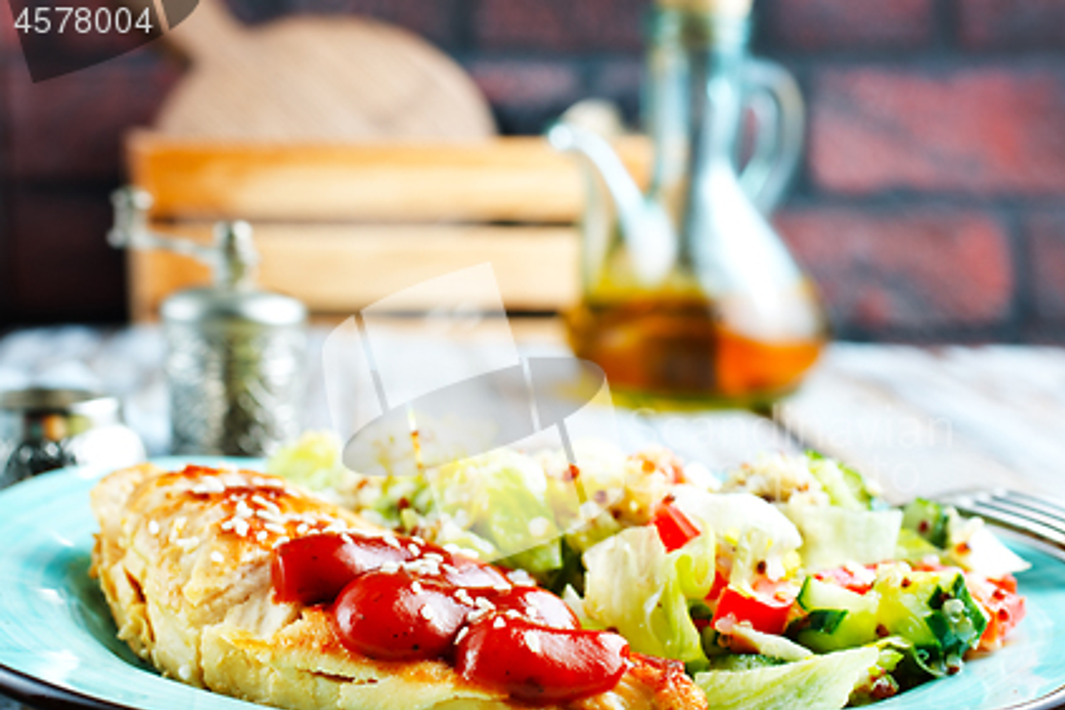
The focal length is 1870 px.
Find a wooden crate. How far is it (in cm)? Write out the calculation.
Position in the image: (368, 217)
Endpoints: (157, 212), (640, 182)
Span in pixels = sqrt((640 - 157)^2 + (212 - 182)^2) = 484 px
True span ≈ 26.8 cm
Depth = focal length * true span / span in pixels = 1870 * 26.8 / 484 = 103.5 cm
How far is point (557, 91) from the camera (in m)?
1.123
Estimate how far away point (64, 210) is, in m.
1.107
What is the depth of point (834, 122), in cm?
113.4
